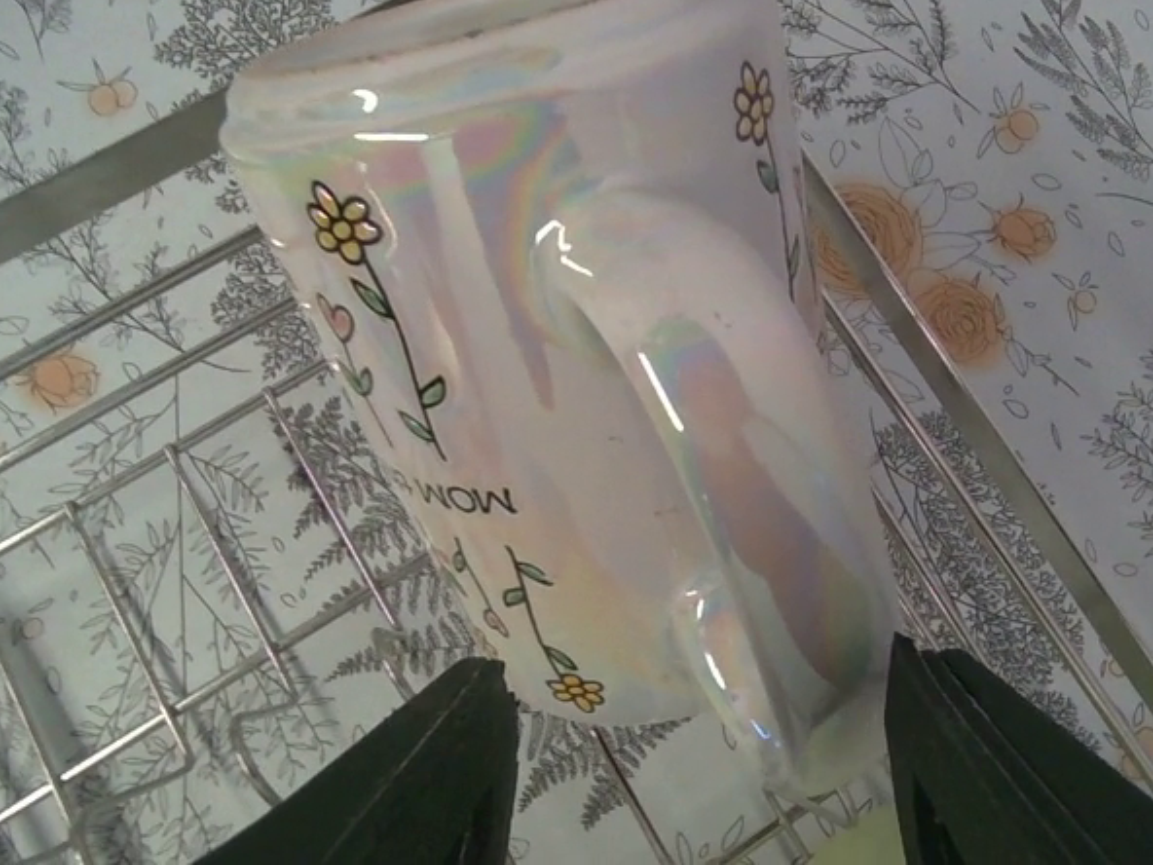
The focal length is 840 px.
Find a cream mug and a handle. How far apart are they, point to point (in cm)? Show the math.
Cream mug: at (515, 149), depth ≈ 9.4 cm
Handle: at (663, 291), depth ≈ 8.5 cm
Offset in the image plane ≈ 2.4 cm
Depth offset = 9.4 - 8.5 = 0.9 cm
Straight-line distance = sqrt(offset in the image plane^2 + depth offset^2) = sqrt(2.4^2 + 0.9^2) = 2.6 cm
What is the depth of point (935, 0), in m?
0.288
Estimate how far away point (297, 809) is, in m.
0.061
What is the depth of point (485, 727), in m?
0.085
